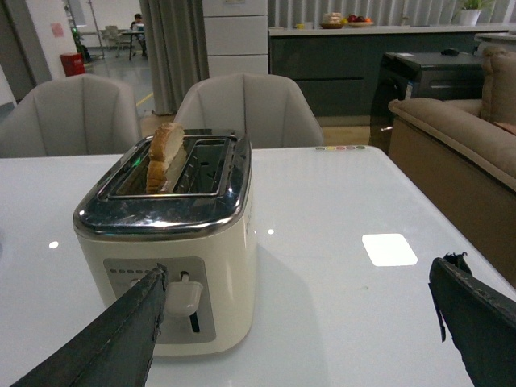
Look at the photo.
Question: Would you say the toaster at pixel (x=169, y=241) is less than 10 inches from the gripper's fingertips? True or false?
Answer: True

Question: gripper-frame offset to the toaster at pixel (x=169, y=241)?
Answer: Left 3.1 inches, then down 3.3 inches, then forward 4.8 inches

